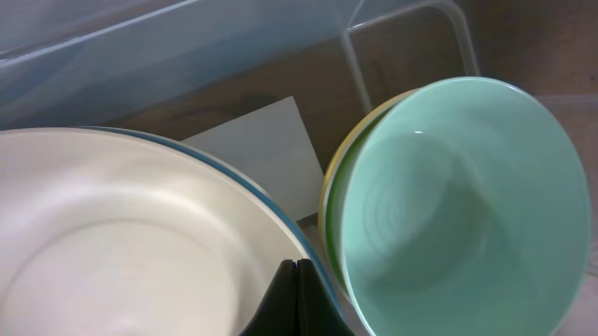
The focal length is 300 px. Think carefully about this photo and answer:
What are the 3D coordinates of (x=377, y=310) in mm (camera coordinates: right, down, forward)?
(37, 68, 145)

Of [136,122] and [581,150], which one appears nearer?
[136,122]

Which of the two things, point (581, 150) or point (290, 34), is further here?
point (581, 150)

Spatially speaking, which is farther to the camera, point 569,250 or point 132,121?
point 132,121

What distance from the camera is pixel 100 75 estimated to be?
0.536ft

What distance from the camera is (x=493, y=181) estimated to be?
15.9 centimetres

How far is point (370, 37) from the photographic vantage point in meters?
0.180

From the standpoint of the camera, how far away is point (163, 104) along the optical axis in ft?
0.555

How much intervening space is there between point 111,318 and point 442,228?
0.183 m

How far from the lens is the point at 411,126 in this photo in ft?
0.505

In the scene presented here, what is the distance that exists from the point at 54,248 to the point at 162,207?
5.5 cm

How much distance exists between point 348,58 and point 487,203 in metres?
0.113

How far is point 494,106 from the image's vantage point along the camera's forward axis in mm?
134

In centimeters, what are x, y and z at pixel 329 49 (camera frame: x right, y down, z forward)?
(1.7, -7.0, 17.8)

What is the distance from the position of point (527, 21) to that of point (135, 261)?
274mm

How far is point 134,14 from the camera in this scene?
0.531 feet

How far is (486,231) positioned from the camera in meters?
0.164
